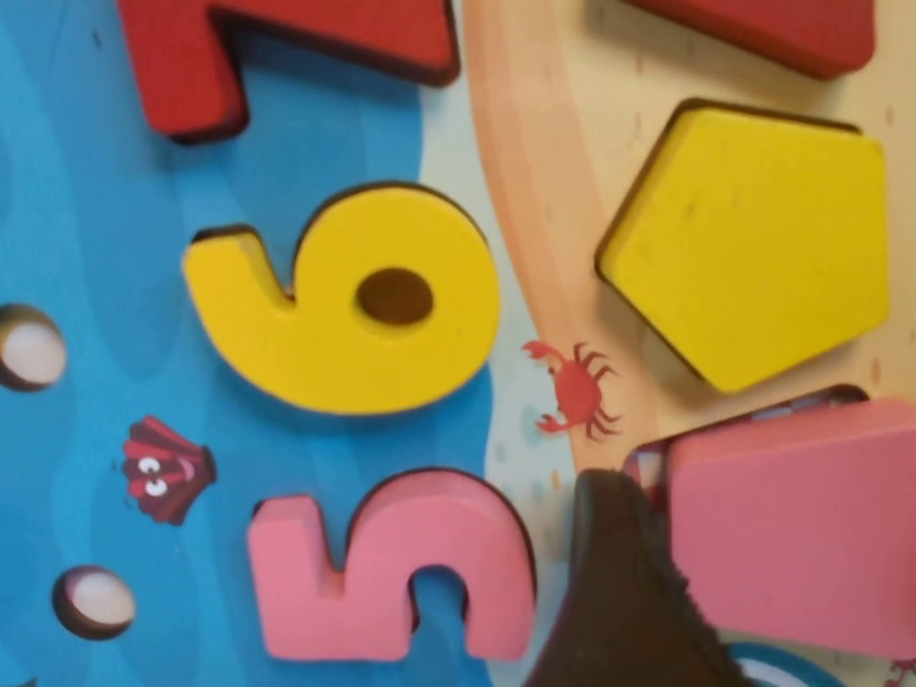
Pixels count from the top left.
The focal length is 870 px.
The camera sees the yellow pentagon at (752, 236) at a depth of 0.107 m.
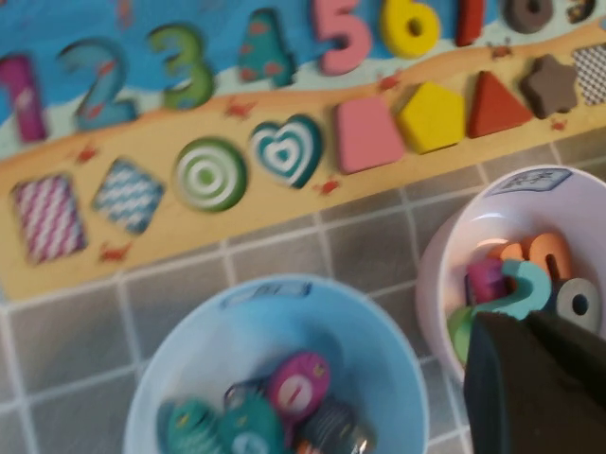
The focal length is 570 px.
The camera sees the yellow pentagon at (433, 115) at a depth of 0.285 m.
